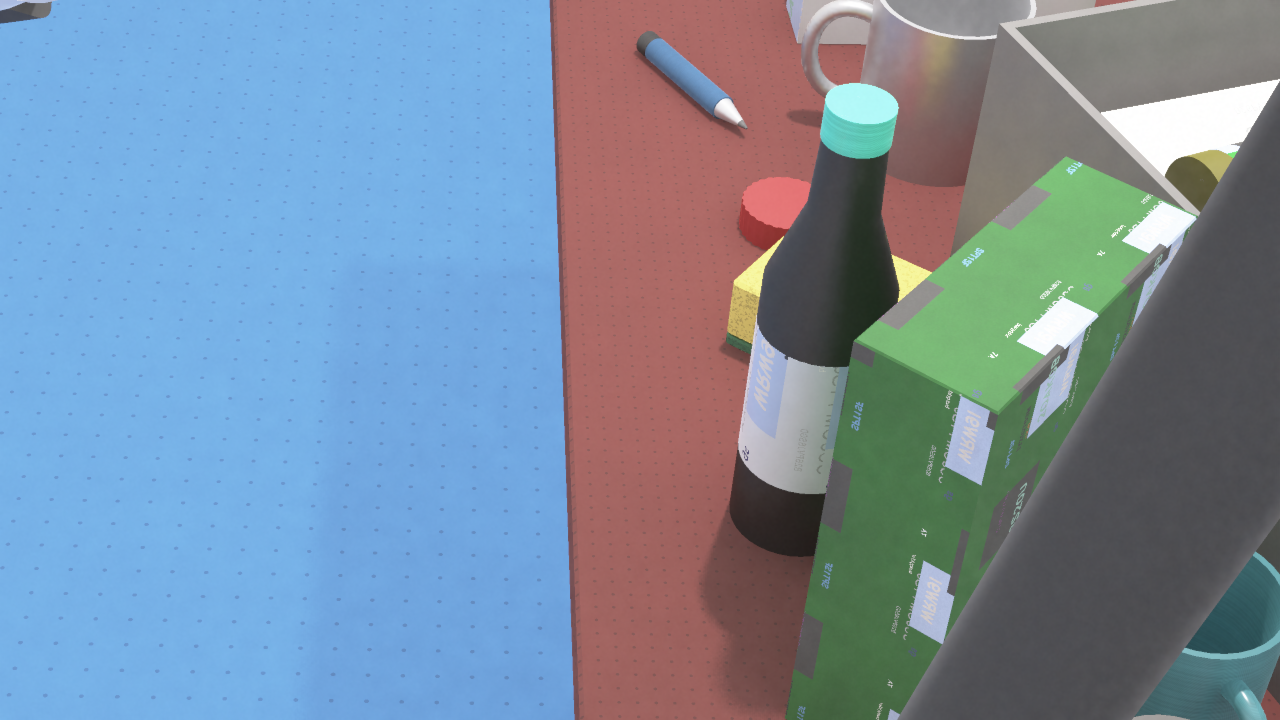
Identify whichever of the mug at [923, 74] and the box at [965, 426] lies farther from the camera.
the mug
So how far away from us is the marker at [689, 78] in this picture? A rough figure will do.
134 centimeters
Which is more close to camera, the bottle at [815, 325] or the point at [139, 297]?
the bottle at [815, 325]
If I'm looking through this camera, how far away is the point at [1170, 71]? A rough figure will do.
117 centimeters
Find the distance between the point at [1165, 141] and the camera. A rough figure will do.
112 centimeters
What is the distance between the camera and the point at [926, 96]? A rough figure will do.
126 centimeters
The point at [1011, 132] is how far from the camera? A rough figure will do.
112 centimeters
